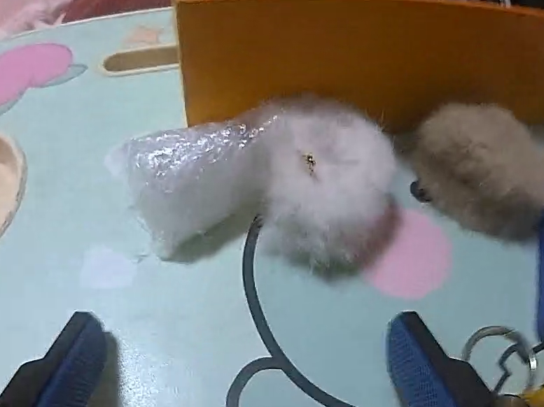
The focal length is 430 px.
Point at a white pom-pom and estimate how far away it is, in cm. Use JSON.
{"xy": [330, 208], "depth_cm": 11.3}
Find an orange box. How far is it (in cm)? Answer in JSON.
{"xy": [337, 29], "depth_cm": 11.7}
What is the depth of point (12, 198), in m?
0.14
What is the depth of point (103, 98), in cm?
17.8
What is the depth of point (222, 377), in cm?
11.1
